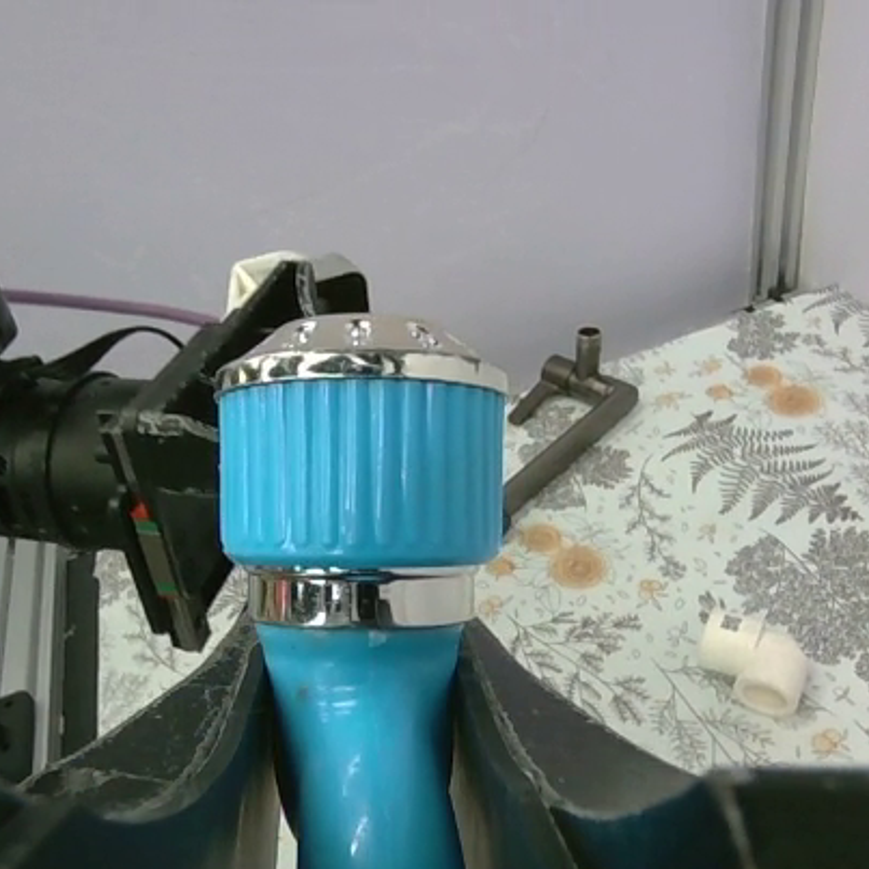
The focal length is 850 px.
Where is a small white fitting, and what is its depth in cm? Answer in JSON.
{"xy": [738, 645], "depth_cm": 47.7}
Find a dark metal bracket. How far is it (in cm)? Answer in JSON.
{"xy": [576, 378], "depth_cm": 71.0}
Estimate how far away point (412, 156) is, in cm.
66.9
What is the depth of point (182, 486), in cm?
21.1
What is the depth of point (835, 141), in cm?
69.0
